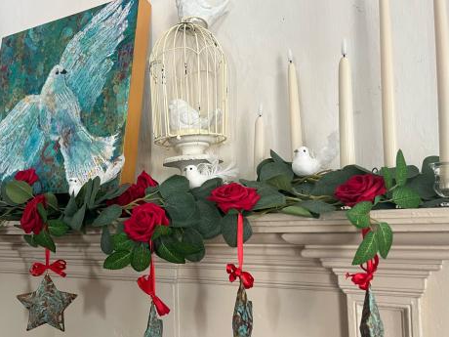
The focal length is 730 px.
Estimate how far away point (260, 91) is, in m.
1.223
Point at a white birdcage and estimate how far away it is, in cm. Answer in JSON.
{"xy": [188, 90], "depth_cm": 127.5}
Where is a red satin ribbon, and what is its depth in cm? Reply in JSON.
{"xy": [150, 287], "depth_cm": 110.2}
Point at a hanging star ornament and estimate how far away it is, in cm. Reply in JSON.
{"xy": [47, 305], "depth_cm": 122.6}
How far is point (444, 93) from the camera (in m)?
0.966
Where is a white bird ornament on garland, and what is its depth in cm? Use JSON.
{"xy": [208, 173], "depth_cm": 113.2}
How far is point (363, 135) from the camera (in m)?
1.126
